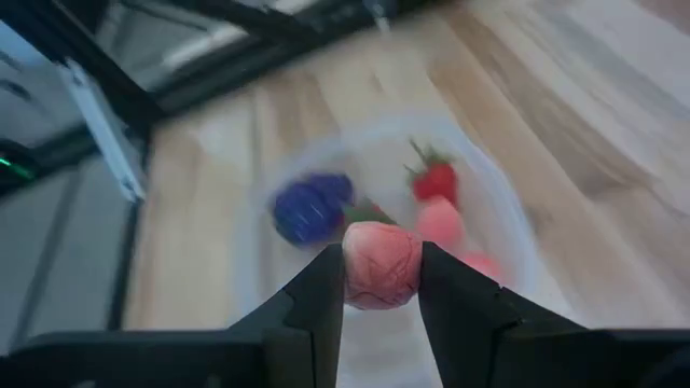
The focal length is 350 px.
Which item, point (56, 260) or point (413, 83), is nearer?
point (413, 83)

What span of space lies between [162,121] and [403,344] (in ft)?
1.280

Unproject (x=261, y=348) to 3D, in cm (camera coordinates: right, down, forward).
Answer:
(-0.9, 1.5, 3.5)

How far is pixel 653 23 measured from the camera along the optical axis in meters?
0.274

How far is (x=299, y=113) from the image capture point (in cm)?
35.9

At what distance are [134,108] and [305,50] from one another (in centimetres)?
21.4

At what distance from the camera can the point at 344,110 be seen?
1.111 ft

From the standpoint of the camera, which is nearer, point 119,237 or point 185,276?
point 185,276

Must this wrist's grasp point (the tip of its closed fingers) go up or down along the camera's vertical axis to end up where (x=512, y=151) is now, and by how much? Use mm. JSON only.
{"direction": "up", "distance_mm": 51}

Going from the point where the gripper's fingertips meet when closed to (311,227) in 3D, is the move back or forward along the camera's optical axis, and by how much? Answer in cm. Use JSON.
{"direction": "forward", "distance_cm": 12.7}

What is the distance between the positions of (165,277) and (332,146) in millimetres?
186

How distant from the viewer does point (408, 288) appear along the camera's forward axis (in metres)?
0.096

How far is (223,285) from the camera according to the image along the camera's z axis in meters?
0.279

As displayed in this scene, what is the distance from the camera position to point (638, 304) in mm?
184

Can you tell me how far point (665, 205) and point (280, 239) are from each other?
0.822 feet

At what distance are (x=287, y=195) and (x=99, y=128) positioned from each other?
10.25 inches

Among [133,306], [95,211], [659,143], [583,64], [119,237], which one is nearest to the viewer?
[659,143]

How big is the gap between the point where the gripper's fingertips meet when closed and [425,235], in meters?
0.113

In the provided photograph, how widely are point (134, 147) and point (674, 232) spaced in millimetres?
504

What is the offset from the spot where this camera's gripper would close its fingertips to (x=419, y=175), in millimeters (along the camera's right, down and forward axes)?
(37, -32, 120)

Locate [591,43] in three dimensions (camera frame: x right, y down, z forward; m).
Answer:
(0.199, -0.124, 0.283)

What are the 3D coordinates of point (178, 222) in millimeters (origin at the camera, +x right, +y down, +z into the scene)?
(-161, 26, 335)

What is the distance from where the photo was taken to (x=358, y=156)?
30.0cm

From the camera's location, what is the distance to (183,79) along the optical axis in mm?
439

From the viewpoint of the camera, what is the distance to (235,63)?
1.383 ft

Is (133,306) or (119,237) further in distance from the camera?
(119,237)

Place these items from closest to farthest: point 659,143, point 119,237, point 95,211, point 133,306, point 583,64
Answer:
point 659,143 → point 583,64 → point 133,306 → point 119,237 → point 95,211
